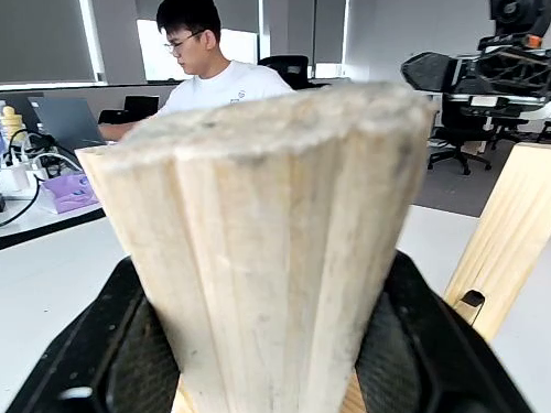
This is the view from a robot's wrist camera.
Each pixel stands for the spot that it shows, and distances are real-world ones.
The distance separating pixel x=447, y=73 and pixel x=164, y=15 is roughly 98.5 centimeters.
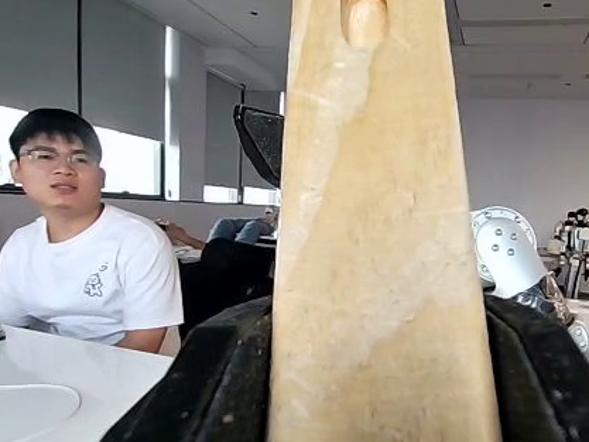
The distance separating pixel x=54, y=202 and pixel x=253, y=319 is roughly 123.3 centimeters.
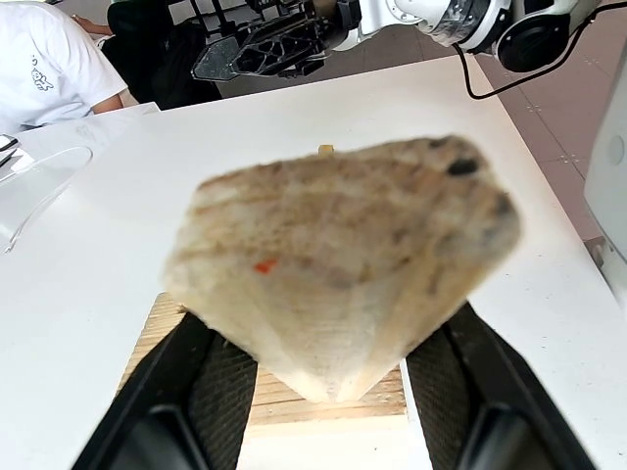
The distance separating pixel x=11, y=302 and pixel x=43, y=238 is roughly 10.7 centimeters.
